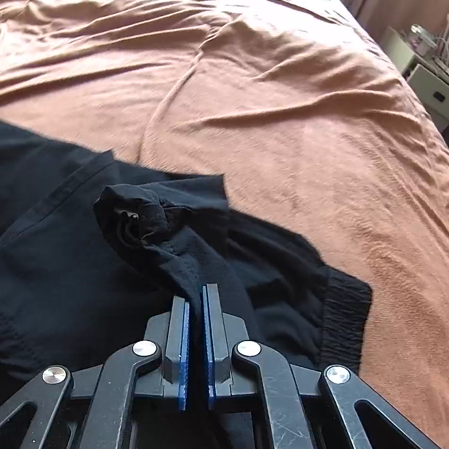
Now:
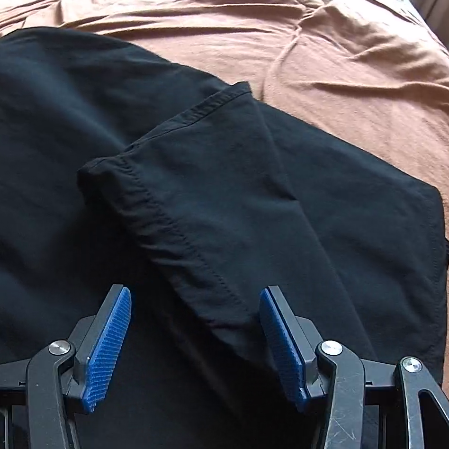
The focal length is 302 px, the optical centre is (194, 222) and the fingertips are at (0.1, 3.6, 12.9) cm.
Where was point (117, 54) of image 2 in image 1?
out of view
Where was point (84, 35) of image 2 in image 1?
out of view
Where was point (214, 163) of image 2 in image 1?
[65, 261]
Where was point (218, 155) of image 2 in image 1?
[70, 252]
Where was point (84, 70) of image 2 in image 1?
out of view
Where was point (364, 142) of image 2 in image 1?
[263, 183]
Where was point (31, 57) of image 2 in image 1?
out of view
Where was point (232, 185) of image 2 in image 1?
[85, 284]
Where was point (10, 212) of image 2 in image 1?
out of view
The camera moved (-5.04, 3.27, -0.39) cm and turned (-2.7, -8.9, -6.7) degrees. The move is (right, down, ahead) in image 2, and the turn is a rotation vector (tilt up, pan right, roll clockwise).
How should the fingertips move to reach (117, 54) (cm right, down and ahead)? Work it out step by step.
Match in image 1: out of view, so can't triangulate
Depth ≈ 18.6 cm
Right of the camera ≈ -5.5 cm
Down from the camera ≈ -12.0 cm
From the fingertips = (right, down, depth) − fingertips = (-5.5, -12.0, 18.6) − (0.1, 3.6, 12.9) = (-5.6, -15.6, 5.7) cm
If I closed now, would that point be between the fingertips? no
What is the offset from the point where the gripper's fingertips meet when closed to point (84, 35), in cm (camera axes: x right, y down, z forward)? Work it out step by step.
Match in image 1: out of view, so can't triangulate
Depth ≈ 19.2 cm
Right of the camera ≈ -8.6 cm
Down from the camera ≈ -14.7 cm
From the fingertips = (right, down, depth) − fingertips = (-8.6, -14.7, 19.2) − (0.1, 3.6, 12.9) = (-8.7, -18.3, 6.3) cm
If I closed now, would that point be between the fingertips? no
